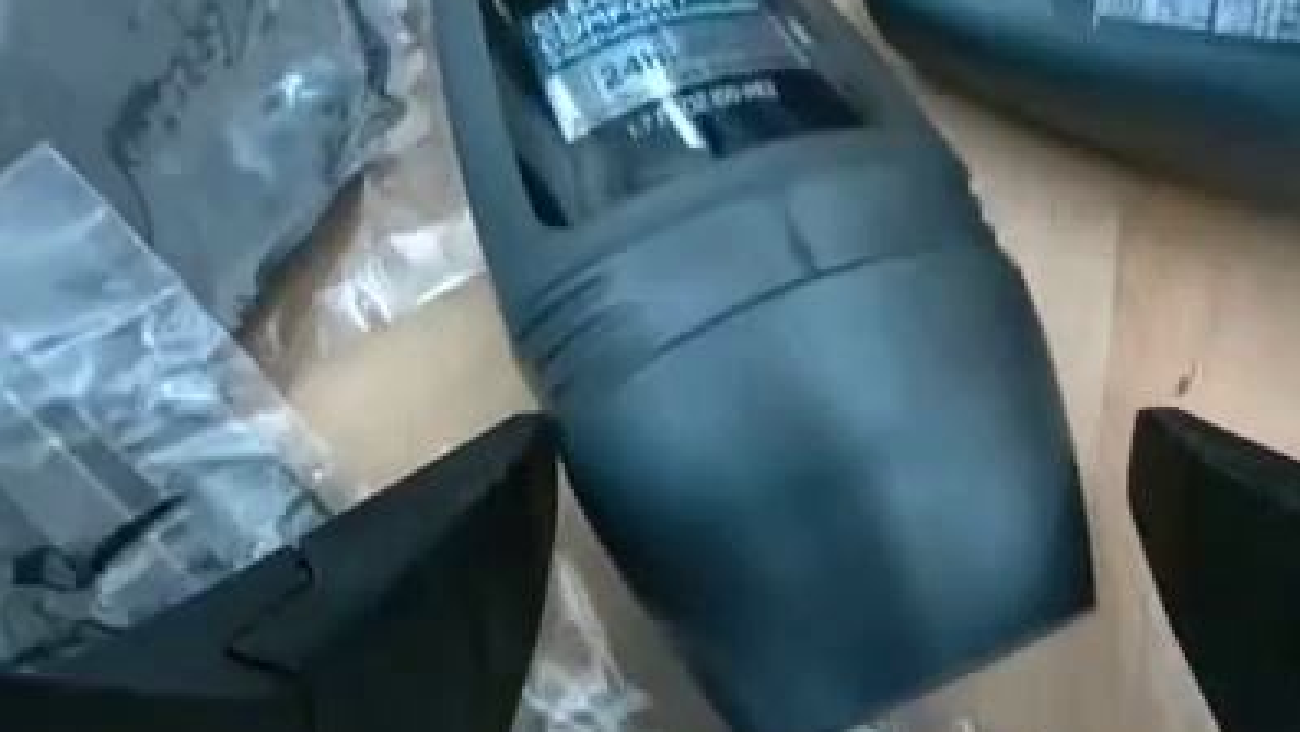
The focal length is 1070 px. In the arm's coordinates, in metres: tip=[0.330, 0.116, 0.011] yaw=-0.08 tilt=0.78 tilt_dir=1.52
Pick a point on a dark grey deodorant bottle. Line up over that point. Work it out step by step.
Dark grey deodorant bottle: at (750, 431)
Going straight down, the gripper lands at: (840, 451)
Error right in the picture ≈ -0.009 m
Error up in the picture ≈ -0.004 m
Picture right, in the arm's axes = (cos(yaw), sin(yaw)) = (cos(-0.08), sin(-0.08)) = (0.997, -0.080)
Picture up, in the arm's axes = (-sin(yaw), cos(yaw)) = (0.080, 0.997)
Move = error right × picture right + error up × picture up = -0.009 × (0.997, -0.080) + (-0.004) × (0.080, 0.997) = (-0.009, -0.003) m
Target = tip + move = (0.330, 0.116) + (-0.009, -0.003) = (0.321, 0.113) m
Length of the move = √((-0.009)² + (-0.003)²) = 0.009 m
Already lined up (within 0.02 m)? 0.009 < 0.02, so yes
